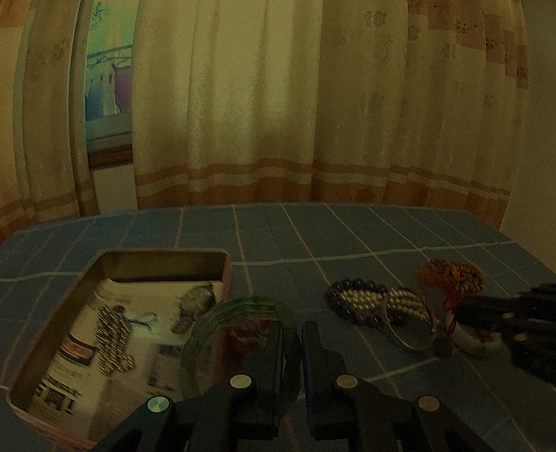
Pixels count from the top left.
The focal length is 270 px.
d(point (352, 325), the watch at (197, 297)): 5.9in
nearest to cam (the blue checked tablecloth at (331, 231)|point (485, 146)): the blue checked tablecloth at (331, 231)
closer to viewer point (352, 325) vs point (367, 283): point (352, 325)
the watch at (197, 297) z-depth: 9.3in
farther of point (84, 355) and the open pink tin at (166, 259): the open pink tin at (166, 259)
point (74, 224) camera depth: 15.8in
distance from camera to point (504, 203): 47.0in
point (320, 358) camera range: 3.3in
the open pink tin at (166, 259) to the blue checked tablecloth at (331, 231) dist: 10.2in
